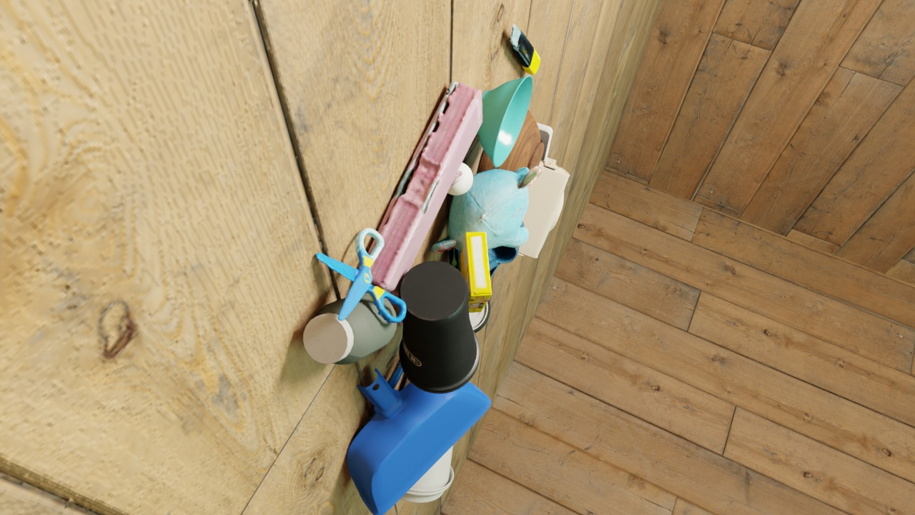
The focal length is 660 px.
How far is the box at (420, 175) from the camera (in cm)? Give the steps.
Edge pixels: (472, 87), (376, 285)
Physical size across the line of sight ~ 23.6 cm
Size in the image = sqrt((472 - 376)**2 + (285 - 87)**2) = 220 px
Distance from the camera = focal length * physical size / size in the image = 660 * 23.6 / 220 = 70.8 cm
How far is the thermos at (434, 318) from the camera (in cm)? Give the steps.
Edge pixels: (438, 261), (439, 393)
Physical size across the line of sight ~ 15.7 cm
Size in the image = sqrt((439 - 438)**2 + (393 - 261)**2) = 132 px
Distance from the camera = focal length * physical size / size in the image = 660 * 15.7 / 132 = 78.5 cm
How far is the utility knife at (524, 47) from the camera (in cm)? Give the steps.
Edge pixels: (510, 31), (537, 71)
Physical size across the line of sight ~ 6.5 cm
Size in the image = sqrt((537 - 510)**2 + (71 - 31)**2) = 48 px
Distance from the camera = focal length * physical size / size in the image = 660 * 6.5 / 48 = 89.4 cm
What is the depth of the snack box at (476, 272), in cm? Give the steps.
Edge pixels: (471, 232), (479, 311)
Physical size across the line of sight ~ 9.9 cm
Size in the image = sqrt((479 - 471)**2 + (311 - 232)**2) = 79 px
Distance from the camera = focal length * physical size / size in the image = 660 * 9.9 / 79 = 82.7 cm
